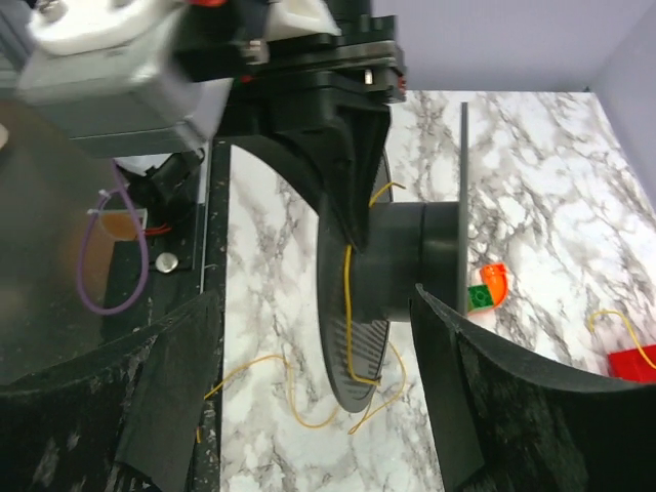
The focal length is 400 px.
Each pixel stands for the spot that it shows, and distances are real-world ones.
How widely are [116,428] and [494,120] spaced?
0.793 m

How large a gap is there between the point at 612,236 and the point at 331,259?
0.643 metres

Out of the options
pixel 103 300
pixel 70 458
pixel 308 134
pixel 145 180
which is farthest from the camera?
pixel 103 300

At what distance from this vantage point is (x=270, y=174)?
649 mm

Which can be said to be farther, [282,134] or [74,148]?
[74,148]

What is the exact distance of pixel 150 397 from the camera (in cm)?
9.2

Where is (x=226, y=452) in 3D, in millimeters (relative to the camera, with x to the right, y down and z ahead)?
(-124, 242, 473)

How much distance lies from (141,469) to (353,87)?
13.4 centimetres

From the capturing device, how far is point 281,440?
1.588ft

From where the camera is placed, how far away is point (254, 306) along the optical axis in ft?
1.814

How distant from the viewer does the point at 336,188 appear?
19.0 centimetres

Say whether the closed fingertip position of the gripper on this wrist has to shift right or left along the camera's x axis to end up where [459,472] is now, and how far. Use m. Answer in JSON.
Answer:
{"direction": "right", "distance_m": 0.037}

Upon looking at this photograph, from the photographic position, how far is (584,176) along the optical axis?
69.8 centimetres

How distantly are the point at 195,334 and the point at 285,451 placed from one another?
41.7cm

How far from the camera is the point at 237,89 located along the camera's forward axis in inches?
5.57

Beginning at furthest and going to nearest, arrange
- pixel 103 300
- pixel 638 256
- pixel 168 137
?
pixel 638 256 > pixel 103 300 > pixel 168 137

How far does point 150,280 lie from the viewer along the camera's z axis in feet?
1.825

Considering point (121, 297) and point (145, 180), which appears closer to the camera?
point (145, 180)

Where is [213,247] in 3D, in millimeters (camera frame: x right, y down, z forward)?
(-173, -1, 593)

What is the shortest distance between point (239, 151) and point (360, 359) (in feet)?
1.666

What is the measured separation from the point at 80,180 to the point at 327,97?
0.618m

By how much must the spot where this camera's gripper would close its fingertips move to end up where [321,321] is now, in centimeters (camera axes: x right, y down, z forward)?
(0.2, 1.5, 4.3)

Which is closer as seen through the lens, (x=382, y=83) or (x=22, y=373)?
(x=382, y=83)

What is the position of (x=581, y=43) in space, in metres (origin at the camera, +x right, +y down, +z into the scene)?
(0.463, -0.378, 0.734)

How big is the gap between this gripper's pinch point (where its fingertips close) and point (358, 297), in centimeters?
9.5

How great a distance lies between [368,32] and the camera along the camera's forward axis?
134 mm

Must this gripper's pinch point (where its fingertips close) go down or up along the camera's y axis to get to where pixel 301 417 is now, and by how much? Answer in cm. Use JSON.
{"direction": "down", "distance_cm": 19.0}
